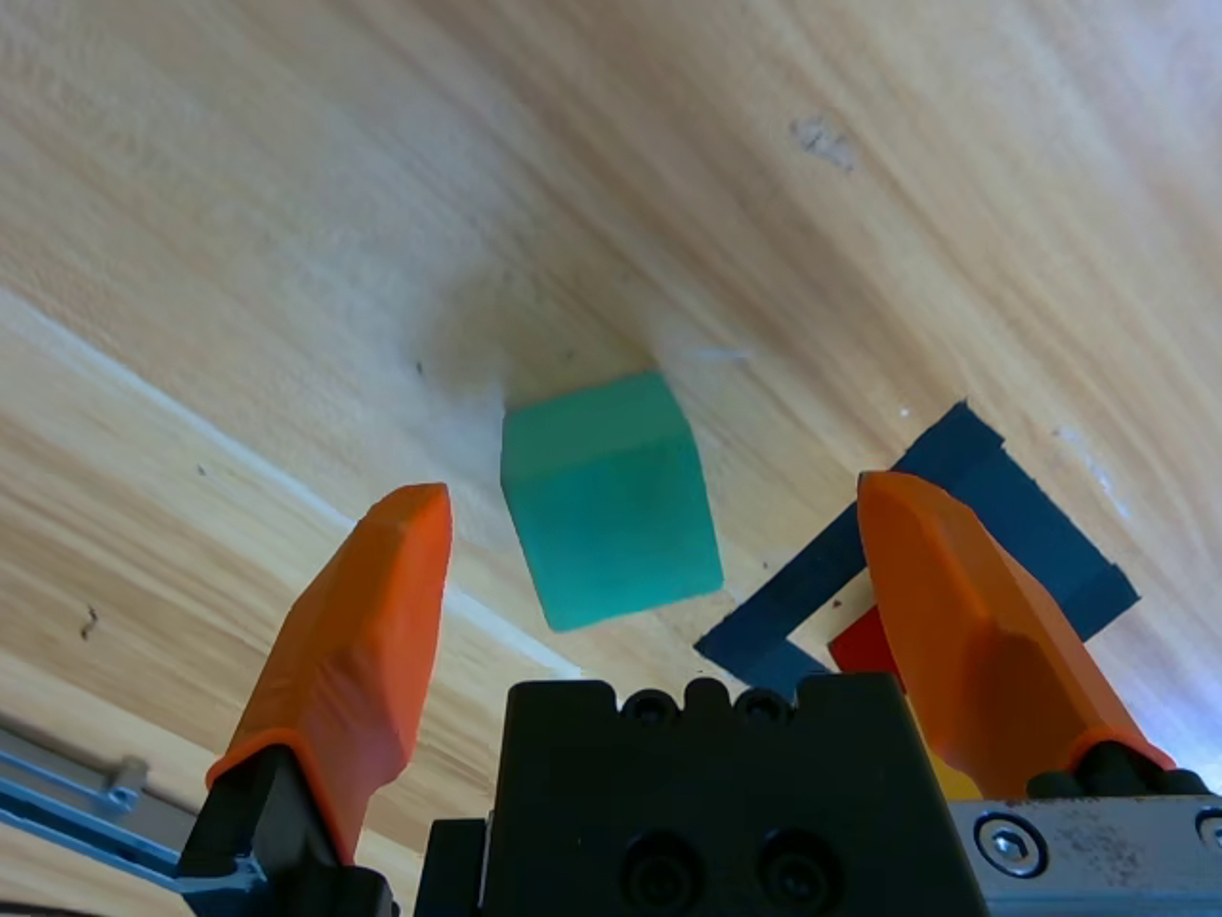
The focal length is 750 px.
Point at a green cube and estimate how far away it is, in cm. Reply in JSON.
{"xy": [600, 463], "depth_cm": 15.2}
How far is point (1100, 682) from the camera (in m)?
0.090
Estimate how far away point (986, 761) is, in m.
0.101
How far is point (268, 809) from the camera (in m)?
0.077
